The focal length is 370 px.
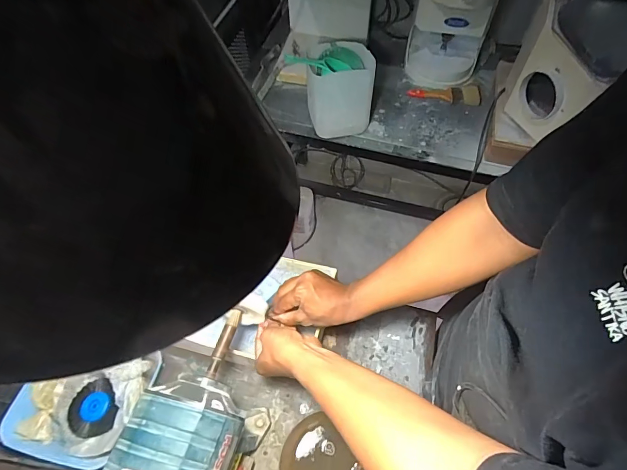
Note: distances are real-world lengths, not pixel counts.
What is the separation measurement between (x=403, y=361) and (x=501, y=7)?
101.7cm

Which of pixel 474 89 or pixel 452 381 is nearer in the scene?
pixel 452 381

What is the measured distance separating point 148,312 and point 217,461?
0.422m

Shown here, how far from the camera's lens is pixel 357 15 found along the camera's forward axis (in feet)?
3.407

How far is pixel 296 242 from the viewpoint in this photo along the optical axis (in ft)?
5.398

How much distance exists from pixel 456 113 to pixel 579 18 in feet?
1.156

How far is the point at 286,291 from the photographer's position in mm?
557

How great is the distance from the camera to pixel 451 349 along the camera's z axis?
43.3 cm

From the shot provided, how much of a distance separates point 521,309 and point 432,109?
31.70 inches

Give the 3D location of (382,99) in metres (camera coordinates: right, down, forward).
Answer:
(0.195, -0.382, 1.030)

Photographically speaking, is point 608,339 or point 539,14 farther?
point 539,14

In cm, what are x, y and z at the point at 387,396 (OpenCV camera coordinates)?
(7.9, 17.0, 38.5)

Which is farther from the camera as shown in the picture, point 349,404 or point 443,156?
point 443,156

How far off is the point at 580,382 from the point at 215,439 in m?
0.388

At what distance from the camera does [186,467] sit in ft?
1.400

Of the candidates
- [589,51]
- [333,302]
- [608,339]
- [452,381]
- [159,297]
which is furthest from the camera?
[589,51]

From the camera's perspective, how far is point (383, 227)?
1702 millimetres

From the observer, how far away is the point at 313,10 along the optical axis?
1.033m

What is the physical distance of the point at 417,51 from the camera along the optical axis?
105.8cm

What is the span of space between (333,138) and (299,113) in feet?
0.425

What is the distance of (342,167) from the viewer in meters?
1.756

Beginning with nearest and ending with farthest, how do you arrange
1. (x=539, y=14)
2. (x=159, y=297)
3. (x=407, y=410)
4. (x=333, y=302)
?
(x=159, y=297) < (x=407, y=410) < (x=333, y=302) < (x=539, y=14)

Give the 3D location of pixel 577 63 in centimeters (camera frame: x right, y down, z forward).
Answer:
(51.0, -33.2, 66.9)
